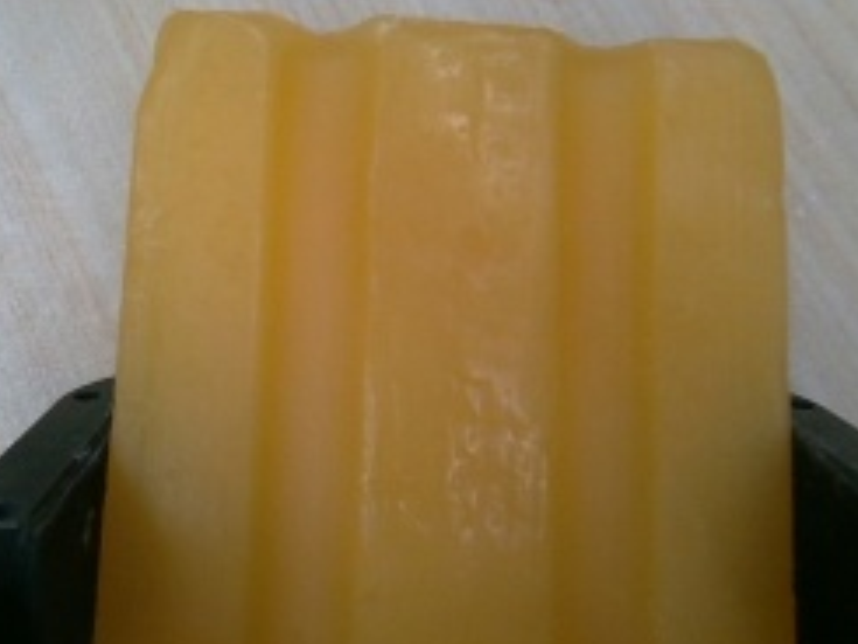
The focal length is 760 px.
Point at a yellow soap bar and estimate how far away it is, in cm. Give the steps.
Position in the image: (453, 400)
Edges: (117, 395), (786, 395)
Size in the image = 786 - 117 = 669 px
True size ≈ 6.4 cm
Depth = focal length × true size / size in the image = 760 × 6.4 / 669 = 7.3 cm
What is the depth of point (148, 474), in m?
0.072
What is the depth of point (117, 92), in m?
0.113
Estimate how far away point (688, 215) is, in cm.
7.4
